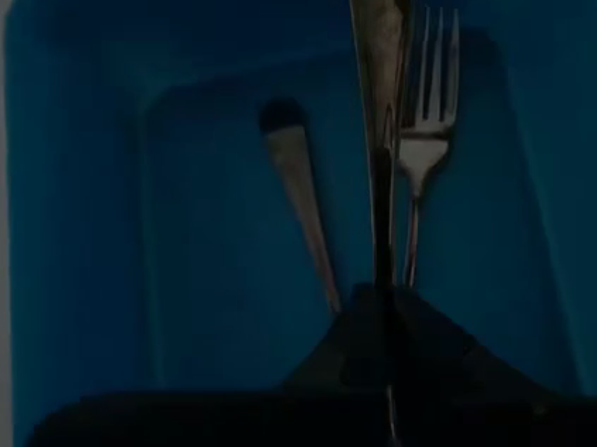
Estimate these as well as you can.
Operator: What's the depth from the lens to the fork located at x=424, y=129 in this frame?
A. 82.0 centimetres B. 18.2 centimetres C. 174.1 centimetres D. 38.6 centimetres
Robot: B. 18.2 centimetres
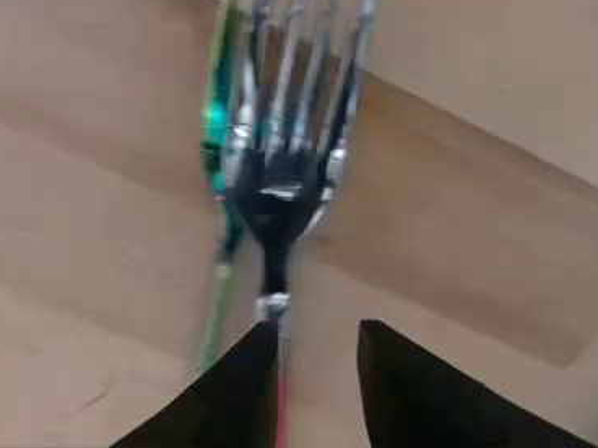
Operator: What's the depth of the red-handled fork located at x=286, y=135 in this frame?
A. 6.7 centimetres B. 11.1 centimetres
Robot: B. 11.1 centimetres
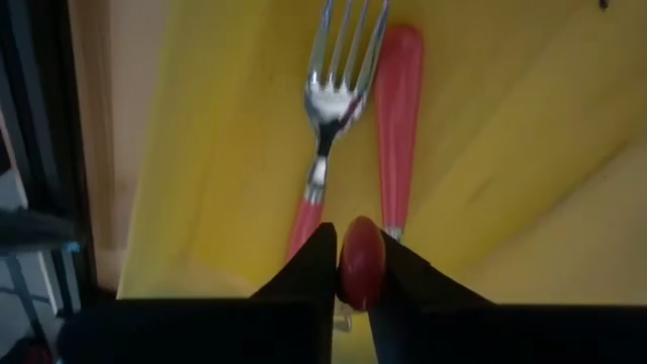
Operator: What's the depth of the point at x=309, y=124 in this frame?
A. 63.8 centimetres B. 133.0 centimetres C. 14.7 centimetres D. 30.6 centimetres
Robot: C. 14.7 centimetres
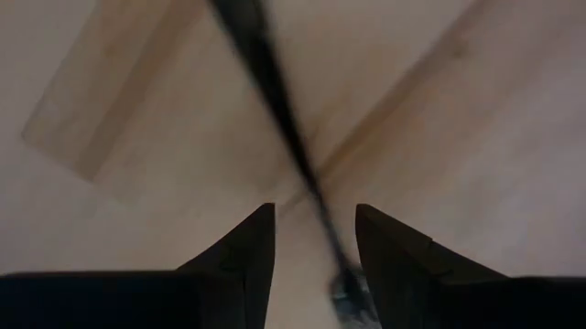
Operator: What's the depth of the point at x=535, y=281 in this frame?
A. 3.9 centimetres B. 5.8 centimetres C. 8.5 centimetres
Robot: A. 3.9 centimetres
